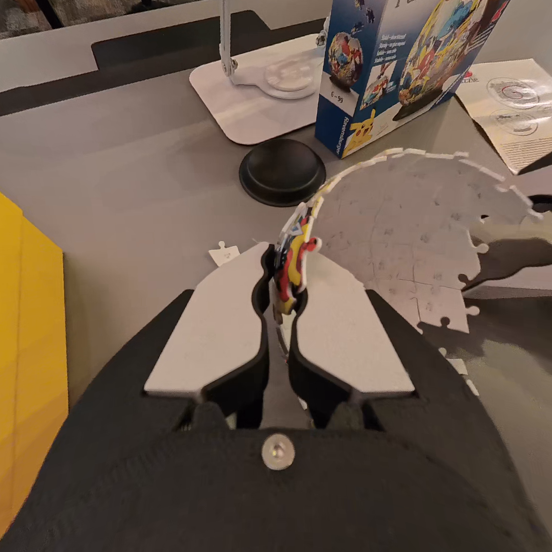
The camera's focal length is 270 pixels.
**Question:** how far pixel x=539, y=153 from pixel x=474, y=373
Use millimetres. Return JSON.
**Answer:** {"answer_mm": 273}

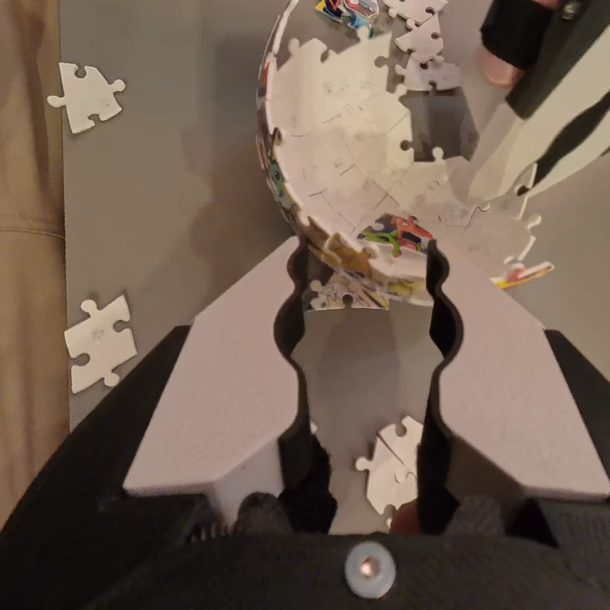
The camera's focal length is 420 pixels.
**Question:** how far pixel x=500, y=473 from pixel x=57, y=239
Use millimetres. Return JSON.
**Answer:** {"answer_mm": 221}

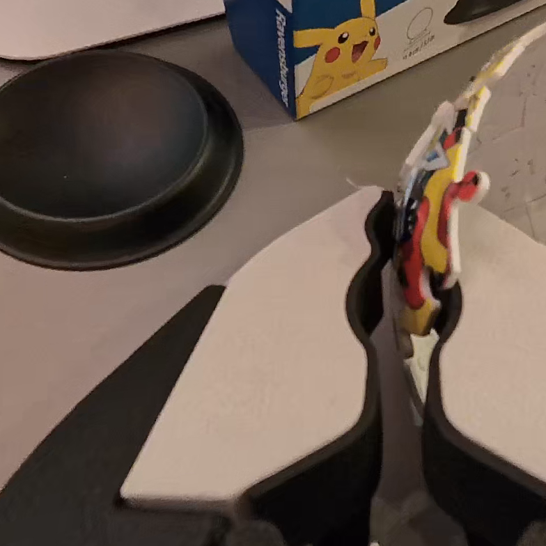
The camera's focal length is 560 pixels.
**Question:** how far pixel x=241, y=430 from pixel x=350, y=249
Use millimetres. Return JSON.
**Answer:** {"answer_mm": 41}

